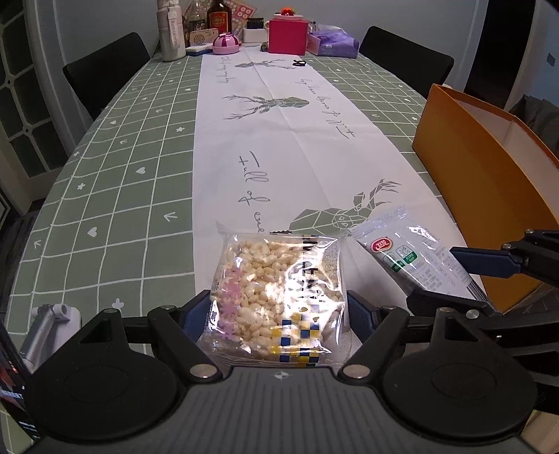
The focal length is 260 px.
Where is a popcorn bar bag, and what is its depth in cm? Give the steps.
Pixel: (278, 292)
Opposite edges: (211, 299), (345, 301)
Span in the image = √((345 − 211)² + (301 − 299)²) = 134 px
True span ≈ 7.4 cm
Depth = focal length × true span ÷ span in the image = 260 × 7.4 ÷ 134 = 14.4 cm
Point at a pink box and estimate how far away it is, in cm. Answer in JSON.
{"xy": [288, 35], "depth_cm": 63.7}
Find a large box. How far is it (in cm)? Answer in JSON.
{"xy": [495, 175], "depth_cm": 19.7}
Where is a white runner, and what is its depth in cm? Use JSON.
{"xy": [284, 148], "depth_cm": 33.7}
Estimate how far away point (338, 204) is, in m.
0.277
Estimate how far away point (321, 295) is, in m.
0.140
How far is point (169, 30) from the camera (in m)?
0.566
